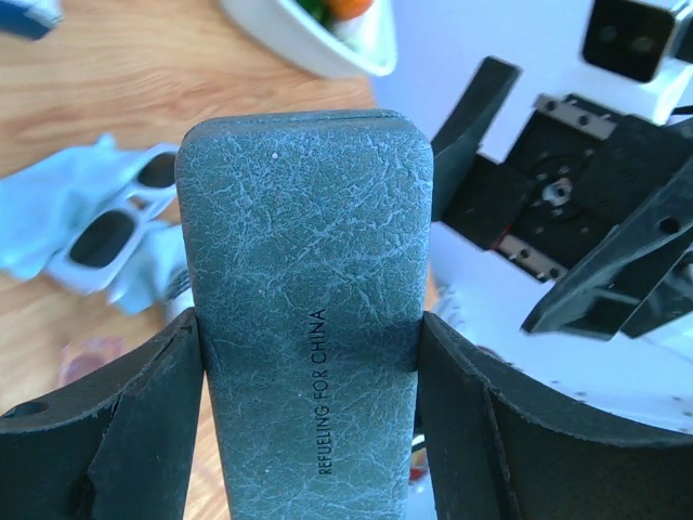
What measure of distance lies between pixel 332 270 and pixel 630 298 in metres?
0.181

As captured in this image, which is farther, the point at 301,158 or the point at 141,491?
the point at 301,158

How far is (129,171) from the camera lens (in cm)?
31.7

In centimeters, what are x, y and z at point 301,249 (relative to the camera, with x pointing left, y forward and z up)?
(1.2, 12.0, 0.3)

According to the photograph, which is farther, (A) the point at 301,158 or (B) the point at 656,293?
(B) the point at 656,293

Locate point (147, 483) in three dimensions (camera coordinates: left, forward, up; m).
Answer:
(0.037, 0.085, -0.042)

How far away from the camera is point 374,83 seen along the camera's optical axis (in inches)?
30.89

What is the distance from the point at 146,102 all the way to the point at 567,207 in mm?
315

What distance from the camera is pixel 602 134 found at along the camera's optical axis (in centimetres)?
25.4

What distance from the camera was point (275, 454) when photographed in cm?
14.4

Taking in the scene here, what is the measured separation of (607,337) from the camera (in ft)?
0.794

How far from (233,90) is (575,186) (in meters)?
0.334

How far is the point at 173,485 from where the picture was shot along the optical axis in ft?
0.334

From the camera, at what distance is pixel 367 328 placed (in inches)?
5.13

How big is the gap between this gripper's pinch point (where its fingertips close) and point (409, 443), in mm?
51

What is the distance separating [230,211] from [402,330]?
5.7 centimetres

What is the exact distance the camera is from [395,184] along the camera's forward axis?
118 mm

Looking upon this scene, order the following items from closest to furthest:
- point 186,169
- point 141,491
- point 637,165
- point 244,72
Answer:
point 141,491, point 186,169, point 637,165, point 244,72

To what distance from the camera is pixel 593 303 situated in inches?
9.39

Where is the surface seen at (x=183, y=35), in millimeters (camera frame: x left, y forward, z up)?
(147, 413, 203)

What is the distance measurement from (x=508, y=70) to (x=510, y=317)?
24.87 inches

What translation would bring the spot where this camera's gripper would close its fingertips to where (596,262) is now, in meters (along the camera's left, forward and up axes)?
(-0.118, 0.059, 0.018)

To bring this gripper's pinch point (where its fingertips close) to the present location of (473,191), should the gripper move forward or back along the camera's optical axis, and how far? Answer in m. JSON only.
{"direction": "forward", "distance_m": 0.141}

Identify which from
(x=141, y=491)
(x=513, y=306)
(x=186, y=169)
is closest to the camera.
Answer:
(x=141, y=491)

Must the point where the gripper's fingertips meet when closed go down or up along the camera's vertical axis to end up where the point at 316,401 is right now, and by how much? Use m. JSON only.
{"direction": "down", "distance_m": 0.023}

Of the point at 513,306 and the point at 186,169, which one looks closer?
the point at 186,169

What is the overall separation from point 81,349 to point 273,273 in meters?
0.229
